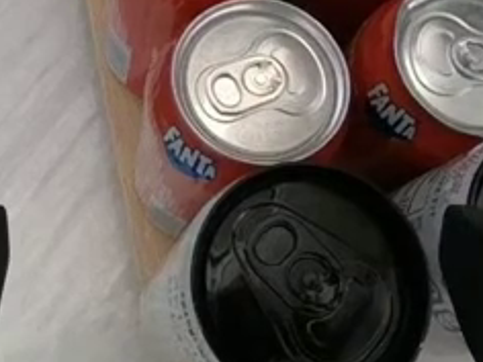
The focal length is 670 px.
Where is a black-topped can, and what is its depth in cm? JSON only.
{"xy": [301, 285], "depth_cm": 14.7}
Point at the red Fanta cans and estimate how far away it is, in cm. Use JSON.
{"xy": [258, 101], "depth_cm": 19.5}
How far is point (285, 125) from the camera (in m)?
0.193
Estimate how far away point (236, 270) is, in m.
0.147
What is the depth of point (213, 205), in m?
0.149
